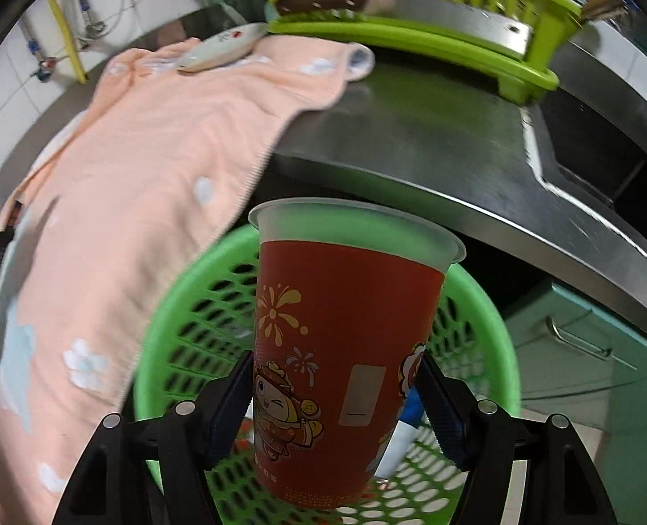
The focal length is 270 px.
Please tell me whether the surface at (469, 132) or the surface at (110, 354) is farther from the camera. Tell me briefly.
The more distant is the surface at (469, 132).

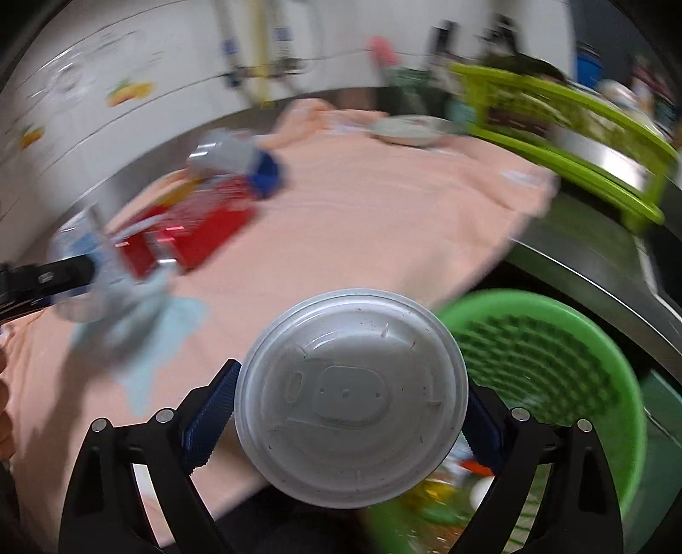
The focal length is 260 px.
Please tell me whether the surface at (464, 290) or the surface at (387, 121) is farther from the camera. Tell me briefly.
The more distant is the surface at (387, 121).

